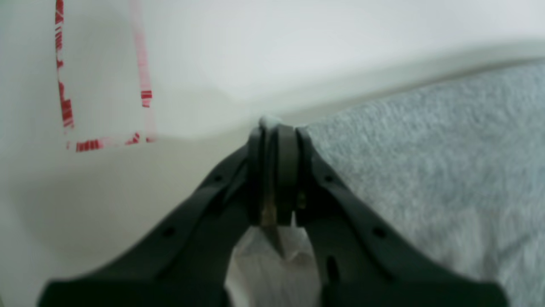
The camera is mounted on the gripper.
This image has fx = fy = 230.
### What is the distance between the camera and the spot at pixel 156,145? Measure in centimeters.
19.7 centimeters

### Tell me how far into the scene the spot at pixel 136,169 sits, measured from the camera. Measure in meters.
0.198 meters

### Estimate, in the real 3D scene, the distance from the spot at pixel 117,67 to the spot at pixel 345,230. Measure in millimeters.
234 millimeters

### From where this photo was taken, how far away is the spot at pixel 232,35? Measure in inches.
7.5 inches

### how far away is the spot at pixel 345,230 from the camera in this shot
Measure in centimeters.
6.8 centimeters

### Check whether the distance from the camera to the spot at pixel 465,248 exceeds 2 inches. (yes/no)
yes

